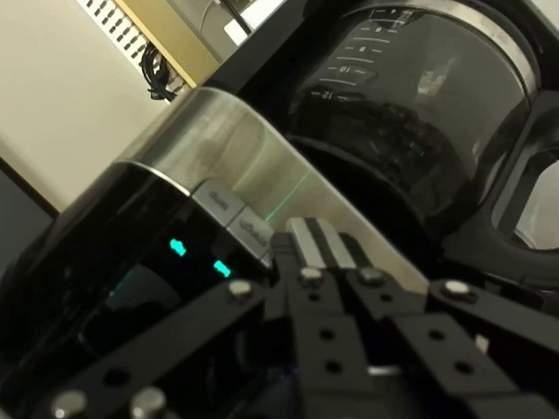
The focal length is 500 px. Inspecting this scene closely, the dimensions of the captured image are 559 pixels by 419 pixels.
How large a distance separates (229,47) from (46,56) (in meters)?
0.227

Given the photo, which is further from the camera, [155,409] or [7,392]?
[7,392]

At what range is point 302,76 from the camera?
286 millimetres

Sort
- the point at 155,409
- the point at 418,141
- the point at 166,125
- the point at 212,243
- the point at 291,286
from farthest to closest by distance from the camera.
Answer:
the point at 418,141 > the point at 166,125 > the point at 212,243 > the point at 291,286 > the point at 155,409

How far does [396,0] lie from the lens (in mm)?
304

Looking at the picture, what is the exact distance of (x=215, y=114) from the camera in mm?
191

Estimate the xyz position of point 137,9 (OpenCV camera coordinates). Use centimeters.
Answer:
(-16.4, -23.1, 56.1)

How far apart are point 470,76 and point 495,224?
81 millimetres

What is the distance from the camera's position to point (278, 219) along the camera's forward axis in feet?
0.592

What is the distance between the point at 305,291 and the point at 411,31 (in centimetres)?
21.3

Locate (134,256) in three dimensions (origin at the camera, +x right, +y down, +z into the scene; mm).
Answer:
(-47, 15, 159)

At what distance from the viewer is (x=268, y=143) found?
18.9 centimetres

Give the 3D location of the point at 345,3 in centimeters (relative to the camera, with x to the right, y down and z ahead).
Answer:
(4.1, -13.0, 32.1)

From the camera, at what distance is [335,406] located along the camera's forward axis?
79 mm

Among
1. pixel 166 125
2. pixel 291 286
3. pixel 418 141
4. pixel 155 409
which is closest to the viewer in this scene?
pixel 155 409

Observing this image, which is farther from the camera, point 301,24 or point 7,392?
point 301,24

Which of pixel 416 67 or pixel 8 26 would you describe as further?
pixel 8 26

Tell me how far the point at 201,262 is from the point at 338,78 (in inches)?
6.04

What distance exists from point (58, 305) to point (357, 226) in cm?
11.0

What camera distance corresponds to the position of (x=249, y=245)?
0.170m

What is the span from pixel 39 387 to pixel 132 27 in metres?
0.524

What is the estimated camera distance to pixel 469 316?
0.120 metres

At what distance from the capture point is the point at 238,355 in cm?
12.3
